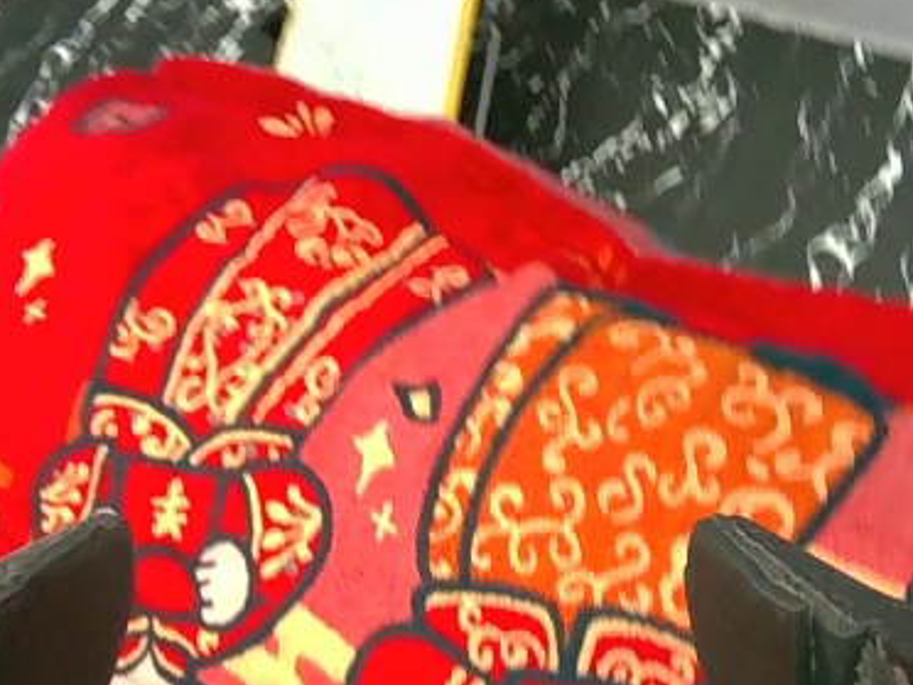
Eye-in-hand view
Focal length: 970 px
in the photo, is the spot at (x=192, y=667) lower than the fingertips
Yes.
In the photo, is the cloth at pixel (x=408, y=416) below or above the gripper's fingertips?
The cloth at pixel (x=408, y=416) appears above the gripper's fingertips in the photo.
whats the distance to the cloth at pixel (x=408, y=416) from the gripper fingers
Close to 0.181 m.
